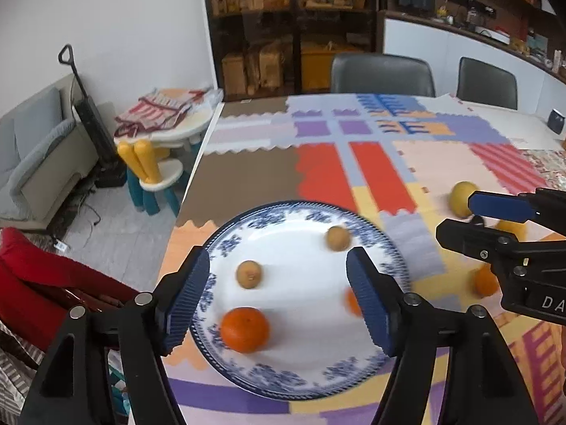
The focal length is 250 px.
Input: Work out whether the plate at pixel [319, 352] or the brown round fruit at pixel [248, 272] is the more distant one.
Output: The brown round fruit.
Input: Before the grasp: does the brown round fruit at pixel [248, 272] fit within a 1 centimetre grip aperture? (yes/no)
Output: No.
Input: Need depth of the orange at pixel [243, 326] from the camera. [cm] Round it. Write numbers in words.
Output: Sixteen centimetres.
